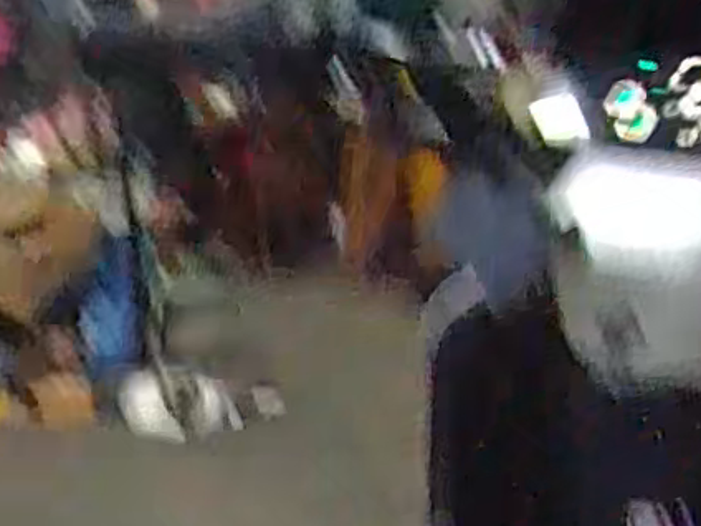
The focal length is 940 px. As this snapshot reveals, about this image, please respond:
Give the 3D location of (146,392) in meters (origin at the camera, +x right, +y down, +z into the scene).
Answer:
(-0.601, 0.382, 2.785)

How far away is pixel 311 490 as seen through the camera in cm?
237.9

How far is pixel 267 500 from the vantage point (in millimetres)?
2397

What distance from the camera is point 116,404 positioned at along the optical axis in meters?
2.82

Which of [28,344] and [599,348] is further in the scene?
[28,344]

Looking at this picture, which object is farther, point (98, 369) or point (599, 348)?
point (98, 369)

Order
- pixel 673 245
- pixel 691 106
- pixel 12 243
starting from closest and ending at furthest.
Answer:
pixel 673 245 → pixel 691 106 → pixel 12 243

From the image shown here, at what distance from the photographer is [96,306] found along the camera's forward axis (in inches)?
111.09

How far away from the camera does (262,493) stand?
241.9cm

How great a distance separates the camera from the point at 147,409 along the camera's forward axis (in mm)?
2783

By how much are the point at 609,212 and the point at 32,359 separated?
2611mm

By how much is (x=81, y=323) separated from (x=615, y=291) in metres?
2.56

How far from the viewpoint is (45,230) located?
8.921 ft

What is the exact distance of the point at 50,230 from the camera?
2.72 meters

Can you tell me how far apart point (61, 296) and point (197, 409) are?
1.781 ft

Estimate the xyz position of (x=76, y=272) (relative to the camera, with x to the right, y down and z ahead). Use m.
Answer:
(-0.816, 0.027, 2.821)

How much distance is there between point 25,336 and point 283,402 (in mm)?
794

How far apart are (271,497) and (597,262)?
80.83 inches

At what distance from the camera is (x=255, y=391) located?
2772mm

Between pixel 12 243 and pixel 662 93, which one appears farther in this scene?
pixel 12 243

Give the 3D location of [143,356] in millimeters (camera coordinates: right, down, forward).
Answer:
(-632, 285, 2881)

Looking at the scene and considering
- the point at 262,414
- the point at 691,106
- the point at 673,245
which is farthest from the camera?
the point at 262,414

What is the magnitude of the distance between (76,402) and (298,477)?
2.632 feet
